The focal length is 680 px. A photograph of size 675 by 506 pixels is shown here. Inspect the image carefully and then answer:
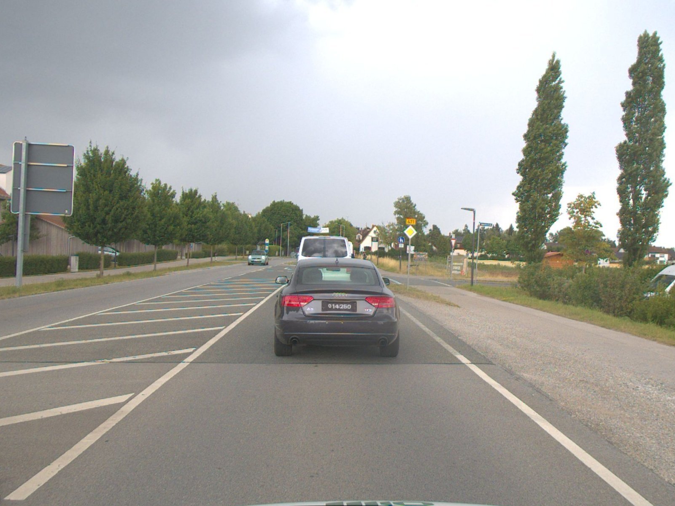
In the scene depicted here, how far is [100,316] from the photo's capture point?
15254 millimetres

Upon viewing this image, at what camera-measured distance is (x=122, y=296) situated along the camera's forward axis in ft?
72.2

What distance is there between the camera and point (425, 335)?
40.9 ft

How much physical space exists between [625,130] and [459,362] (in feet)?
149

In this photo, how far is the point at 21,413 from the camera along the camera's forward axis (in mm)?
6341

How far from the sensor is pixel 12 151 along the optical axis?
28.2 metres

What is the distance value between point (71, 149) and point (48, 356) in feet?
68.7

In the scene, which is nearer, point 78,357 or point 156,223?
point 78,357

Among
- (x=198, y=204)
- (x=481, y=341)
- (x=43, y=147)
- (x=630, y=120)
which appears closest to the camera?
(x=481, y=341)

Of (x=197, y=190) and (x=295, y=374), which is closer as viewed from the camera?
(x=295, y=374)

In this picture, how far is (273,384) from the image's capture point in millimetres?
7737

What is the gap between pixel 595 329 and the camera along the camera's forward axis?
54.2 feet

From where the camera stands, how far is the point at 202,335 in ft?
40.0

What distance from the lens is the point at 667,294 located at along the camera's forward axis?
23.7 m

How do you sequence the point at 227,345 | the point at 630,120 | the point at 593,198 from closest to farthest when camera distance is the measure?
the point at 227,345 → the point at 593,198 → the point at 630,120

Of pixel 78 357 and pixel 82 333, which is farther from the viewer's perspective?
pixel 82 333

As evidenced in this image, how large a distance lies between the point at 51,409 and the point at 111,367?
7.61ft

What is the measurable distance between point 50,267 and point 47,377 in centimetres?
4241

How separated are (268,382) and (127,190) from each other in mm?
34979

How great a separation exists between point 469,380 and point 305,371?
2028 mm

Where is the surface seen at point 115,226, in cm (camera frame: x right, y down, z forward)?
(-1304, -149, 4011)

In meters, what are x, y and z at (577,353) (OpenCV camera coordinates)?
(4.11, 1.64, 11.61)

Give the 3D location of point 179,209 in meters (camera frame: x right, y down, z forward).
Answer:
(-12.32, -3.22, 53.32)
